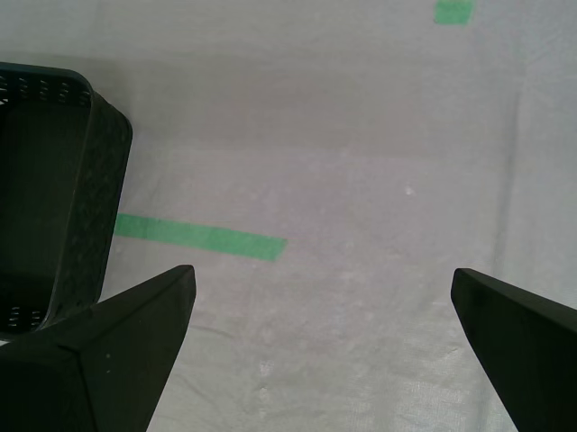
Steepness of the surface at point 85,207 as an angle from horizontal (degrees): 84
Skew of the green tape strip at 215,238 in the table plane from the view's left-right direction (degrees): 9
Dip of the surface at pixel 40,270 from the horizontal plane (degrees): 1
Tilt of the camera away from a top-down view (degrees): 9
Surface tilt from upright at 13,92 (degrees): 5
